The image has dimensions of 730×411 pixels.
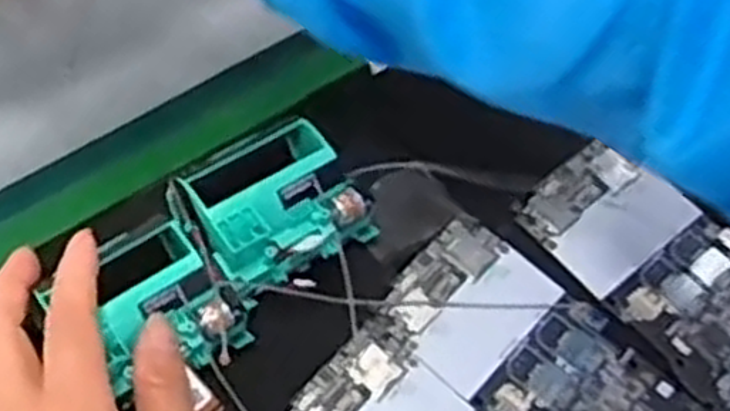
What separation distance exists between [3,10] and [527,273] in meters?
0.273

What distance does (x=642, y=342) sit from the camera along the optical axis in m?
0.443

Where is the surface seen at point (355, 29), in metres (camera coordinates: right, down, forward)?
(-0.004, -0.069, 0.397)

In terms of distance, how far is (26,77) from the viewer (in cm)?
46.2

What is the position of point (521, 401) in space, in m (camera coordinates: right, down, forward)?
(0.061, 0.078, 0.419)

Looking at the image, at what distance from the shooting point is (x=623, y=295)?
0.451 metres

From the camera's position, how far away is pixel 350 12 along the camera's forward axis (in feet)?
1.281

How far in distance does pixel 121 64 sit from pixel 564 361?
24.3 cm

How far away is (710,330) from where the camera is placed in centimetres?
45.0

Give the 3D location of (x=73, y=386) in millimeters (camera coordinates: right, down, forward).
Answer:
(-98, 61, 334)

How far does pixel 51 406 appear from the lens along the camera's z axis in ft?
1.075

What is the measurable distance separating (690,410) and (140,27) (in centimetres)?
30.0

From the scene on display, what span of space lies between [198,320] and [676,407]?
0.643 ft

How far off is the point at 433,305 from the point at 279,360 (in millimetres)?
70

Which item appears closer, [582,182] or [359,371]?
[359,371]

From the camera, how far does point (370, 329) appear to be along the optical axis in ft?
1.388

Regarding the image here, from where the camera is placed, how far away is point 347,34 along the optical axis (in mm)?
398

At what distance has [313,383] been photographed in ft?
1.340
